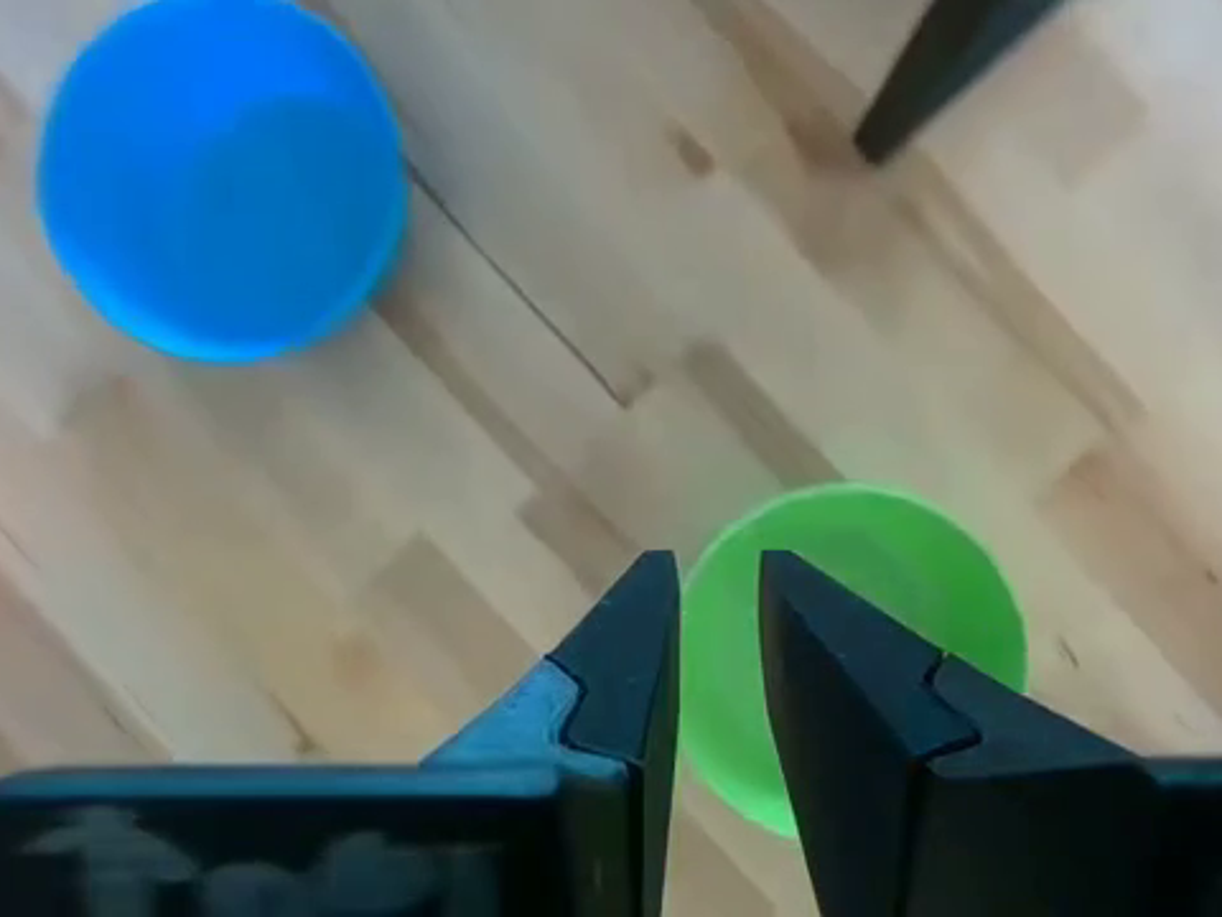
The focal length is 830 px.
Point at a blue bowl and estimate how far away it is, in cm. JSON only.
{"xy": [222, 179], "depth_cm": 30.9}
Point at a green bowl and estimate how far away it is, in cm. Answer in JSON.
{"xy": [861, 531], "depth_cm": 28.5}
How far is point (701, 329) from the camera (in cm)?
31.0
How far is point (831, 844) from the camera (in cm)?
8.2
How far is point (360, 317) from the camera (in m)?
0.31
